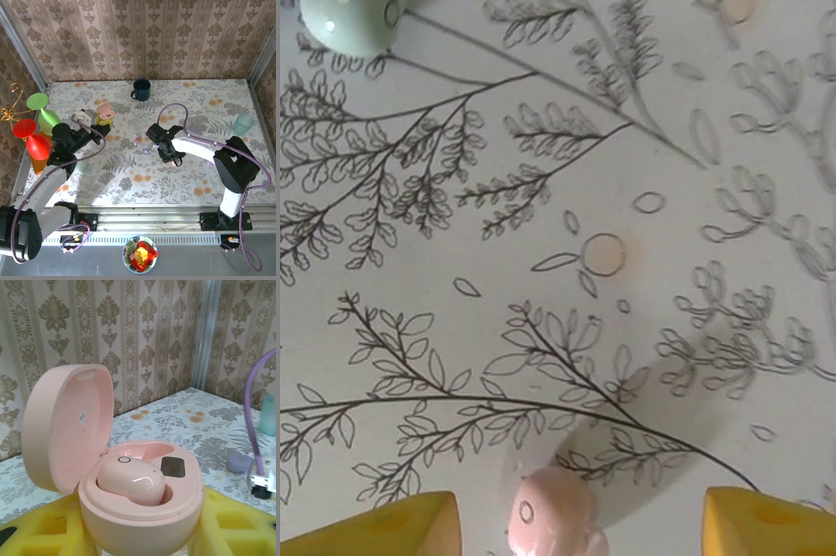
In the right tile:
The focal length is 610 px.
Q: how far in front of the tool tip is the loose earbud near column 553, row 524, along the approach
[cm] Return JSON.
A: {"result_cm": 2.0}
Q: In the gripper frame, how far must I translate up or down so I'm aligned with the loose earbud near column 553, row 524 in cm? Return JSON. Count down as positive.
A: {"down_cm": 2.1}
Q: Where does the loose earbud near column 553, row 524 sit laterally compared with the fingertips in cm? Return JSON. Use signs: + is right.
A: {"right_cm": -0.5}
